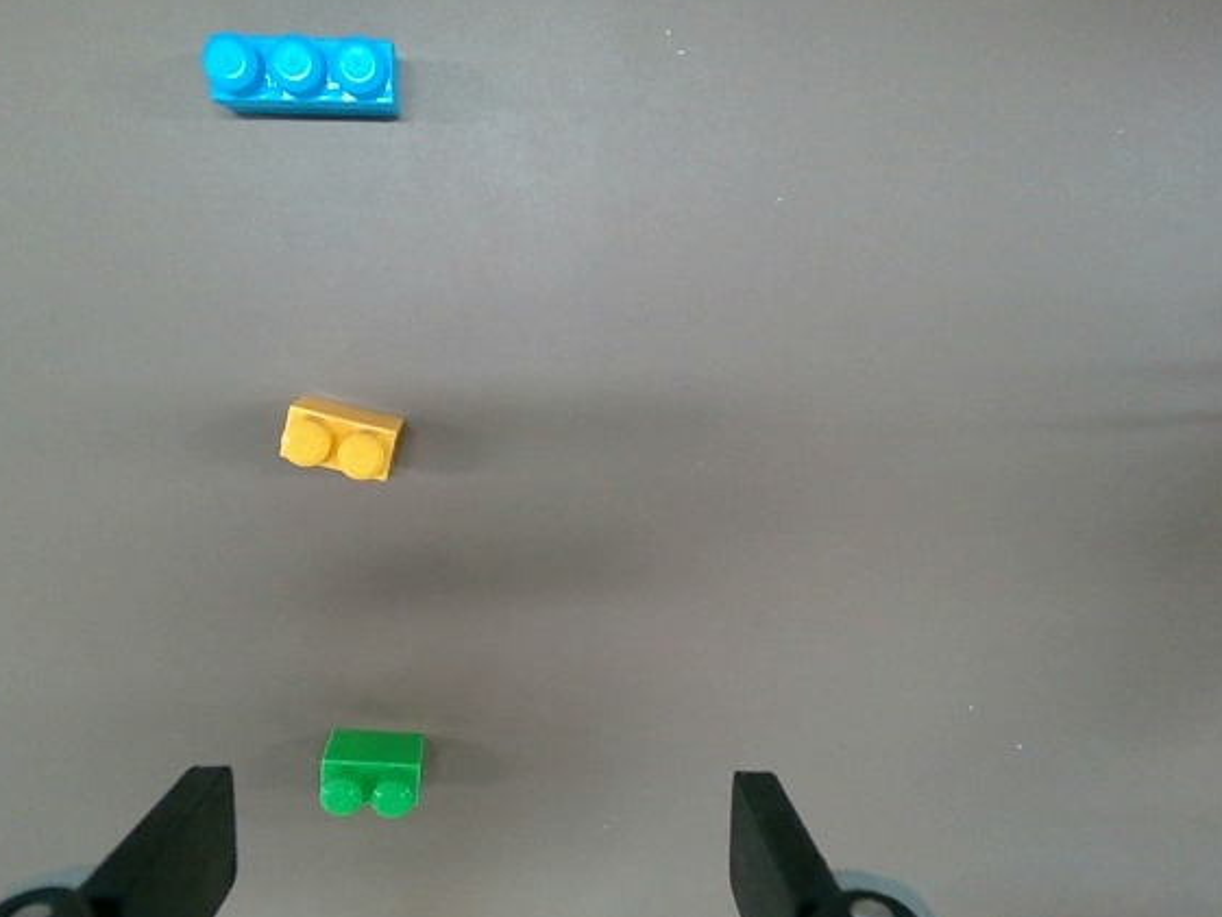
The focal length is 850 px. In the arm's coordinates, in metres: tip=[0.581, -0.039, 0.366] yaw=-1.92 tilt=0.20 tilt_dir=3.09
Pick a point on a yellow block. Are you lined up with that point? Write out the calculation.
Yellow block: at (327, 434)
Spot straight below the gripper: (488, 408)
Error right in the image ~ -0.089 m
Error up in the image ~ -0.003 m
Image right, in the arm's axes = (cos(yaw), sin(yaw)) = (cos(-1.92), sin(-1.92)) = (-0.342, -0.940)
Image up, in the arm's axes = (-sin(yaw), cos(yaw)) = (0.940, -0.342)
Move = error right * image right + error up * image up = -0.089 * (-0.342, -0.940) + (-0.003) * (0.940, -0.342) = (0.028, 0.085) m
Goal = tip + move = (0.581, -0.039) + (0.028, 0.085) = (0.609, 0.046) m
Length of the move = sqrt(0.028**2 + 0.085**2) = 0.089 m
Lined up (within 0.02 m)? 0.089 >= 0.02, so no
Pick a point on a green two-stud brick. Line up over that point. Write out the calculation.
Green two-stud brick: at (371, 767)
Spot straight below the gripper: (488, 408)
Error right in the image ~ -0.082 m
Error up in the image ~ -0.221 m
Image right, in the arm's axes = (cos(yaw), sin(yaw)) = (cos(-1.92), sin(-1.92)) = (-0.342, -0.940)
Image up, in the arm's axes = (-sin(yaw), cos(yaw)) = (0.940, -0.342)
Move = error right * image right + error up * image up = -0.082 * (-0.342, -0.940) + (-0.221) * (0.940, -0.342) = (-0.180, 0.153) m
Goal = tip + move = (0.581, -0.039) + (-0.180, 0.153) = (0.401, 0.114) m
Length of the move = sqrt((-0.180)**2 + 0.153**2) = 0.236 m
Lined up to begin with (within 0.02 m)? 0.236 >= 0.02, so no
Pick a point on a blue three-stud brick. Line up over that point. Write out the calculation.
Blue three-stud brick: at (295, 75)
Spot straight below the gripper: (488, 408)
Error right in the image ~ -0.093 m
Error up in the image ~ 0.184 m
Image right, in the arm's axes = (cos(yaw), sin(yaw)) = (cos(-1.92), sin(-1.92)) = (-0.342, -0.940)
Image up, in the arm's axes = (-sin(yaw), cos(yaw)) = (0.940, -0.342)
Move = error right * image right + error up * image up = -0.093 * (-0.342, -0.940) + 0.184 * (0.940, -0.342) = (0.205, 0.024) m
Goal = tip + move = (0.581, -0.039) + (0.205, 0.024) = (0.786, -0.015) m
Length of the move = sqrt(0.205**2 + 0.024**2) = 0.206 m
Lined up to begin with (within 0.02 m)? 0.206 >= 0.02, so no
